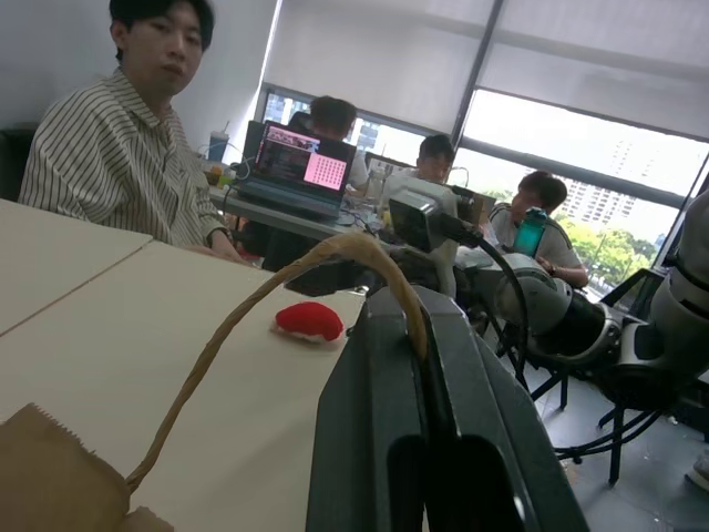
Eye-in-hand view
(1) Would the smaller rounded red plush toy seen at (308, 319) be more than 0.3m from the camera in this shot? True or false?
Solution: True
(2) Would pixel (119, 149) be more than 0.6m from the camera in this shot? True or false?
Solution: True
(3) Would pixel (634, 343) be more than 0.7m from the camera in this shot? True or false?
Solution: False
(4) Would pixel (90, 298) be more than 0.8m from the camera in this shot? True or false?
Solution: False
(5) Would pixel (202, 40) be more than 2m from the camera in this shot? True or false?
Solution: False
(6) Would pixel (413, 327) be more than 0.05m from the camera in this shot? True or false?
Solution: True
